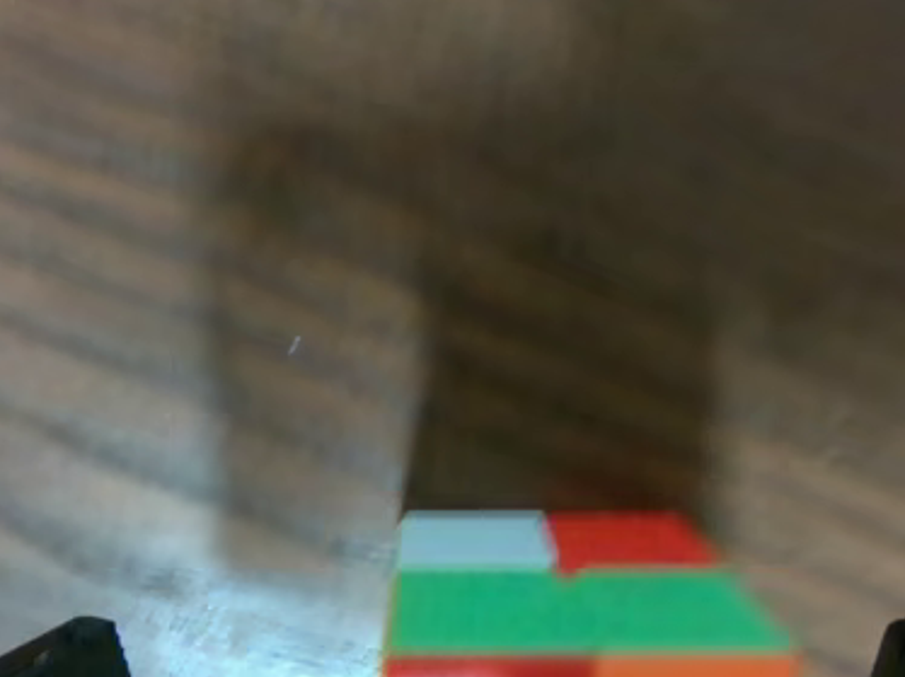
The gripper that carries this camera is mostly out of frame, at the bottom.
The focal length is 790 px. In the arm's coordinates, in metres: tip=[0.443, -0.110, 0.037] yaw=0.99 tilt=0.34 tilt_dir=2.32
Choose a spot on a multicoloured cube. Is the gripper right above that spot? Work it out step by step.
Multicoloured cube: pixel (589, 666)
Going straight down, the gripper lands at: (478, 663)
Error right in the image: about 0.011 m
Error up in the image: about 0.003 m
Image right, in the arm's axes = (cos(yaw), sin(yaw)) = (cos(0.99), sin(0.99)) = (0.549, 0.836)
Image up, in the arm's axes = (-sin(yaw), cos(yaw)) = (-0.836, 0.549)
Move = error right * image right + error up * image up = 0.011 * (0.549, 0.836) + 0.003 * (-0.836, 0.549) = (0.004, 0.011) m
Goal = tip + move = (0.443, -0.110) + (0.004, 0.011) = (0.447, -0.099) m
Length of the move = sqrt(0.004^2 + 0.011^2) = 0.012 m
Lined up (within 0.02 m)? 0.012 < 0.02, so yes
